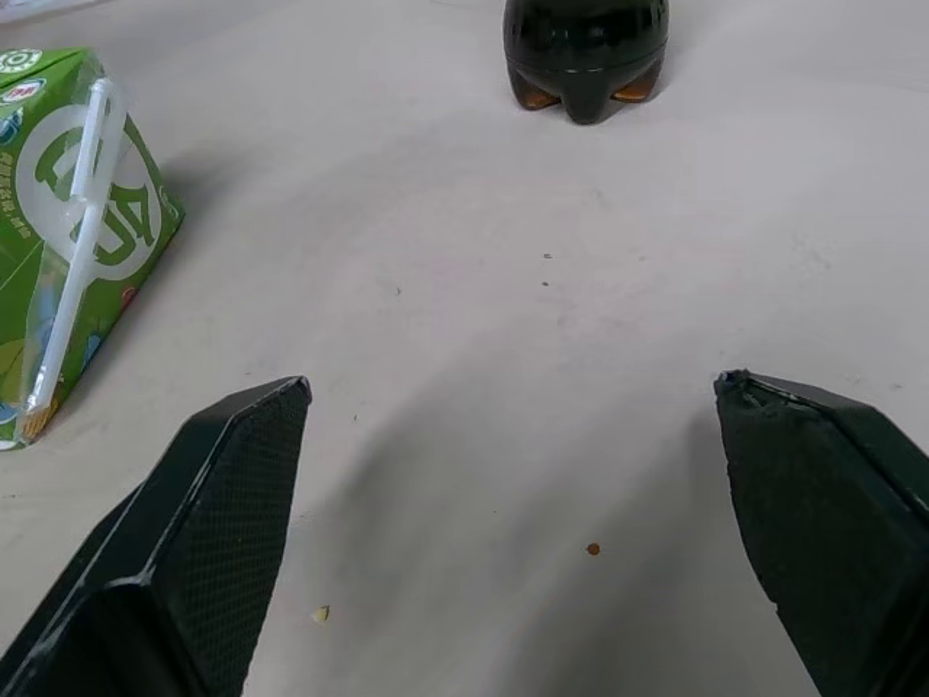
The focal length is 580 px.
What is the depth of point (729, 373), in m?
0.096
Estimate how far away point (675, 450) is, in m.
0.113
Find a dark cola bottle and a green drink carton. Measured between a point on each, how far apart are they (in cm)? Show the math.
Dark cola bottle: pixel (578, 54), depth ≈ 16.7 cm
Green drink carton: pixel (89, 214), depth ≈ 15.2 cm
Gap across the image ≈ 14.3 cm
Depth gap = 16.7 - 15.2 = 1.5 cm
Total distance = √(gap across the image² + depth gap²) = √(14.3² + 1.5²) = 14.4 cm
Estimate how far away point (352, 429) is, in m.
0.129
